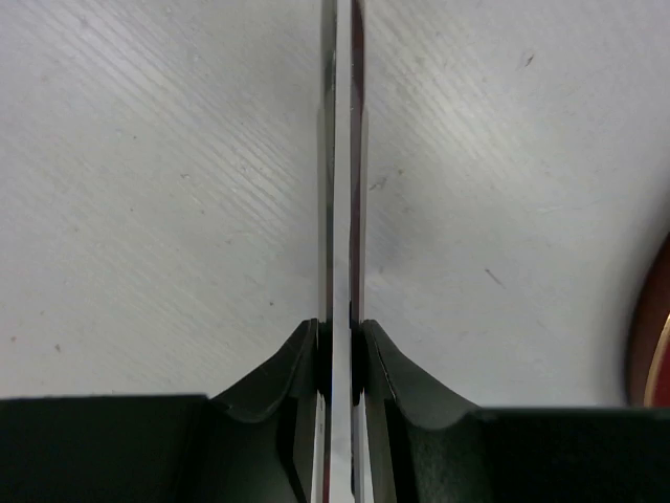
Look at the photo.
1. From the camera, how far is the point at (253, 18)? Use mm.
That's 131 mm.
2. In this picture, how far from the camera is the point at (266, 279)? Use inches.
Maybe 6.7 in.
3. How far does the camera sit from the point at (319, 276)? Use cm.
About 17.0 cm from the camera.
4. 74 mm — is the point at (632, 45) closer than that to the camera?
No.
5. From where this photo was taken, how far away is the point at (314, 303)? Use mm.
About 176 mm.
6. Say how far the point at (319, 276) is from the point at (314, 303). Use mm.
approx 13 mm
